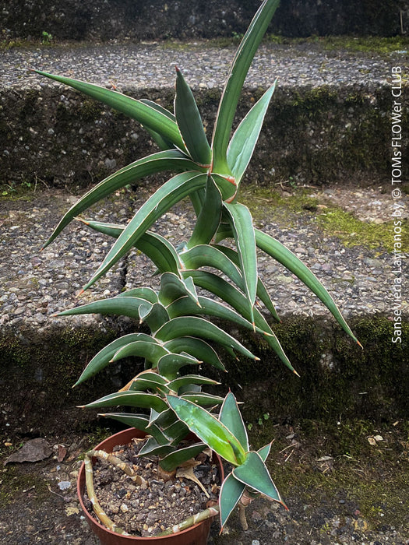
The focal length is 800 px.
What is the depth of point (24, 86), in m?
1.146
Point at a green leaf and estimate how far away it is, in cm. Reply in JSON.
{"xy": [125, 179], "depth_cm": 69.3}
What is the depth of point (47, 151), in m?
1.174
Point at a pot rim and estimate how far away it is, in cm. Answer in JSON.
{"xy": [82, 486], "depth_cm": 80.3}
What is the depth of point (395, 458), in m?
0.975
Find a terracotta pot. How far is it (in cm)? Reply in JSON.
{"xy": [120, 539], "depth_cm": 75.4}
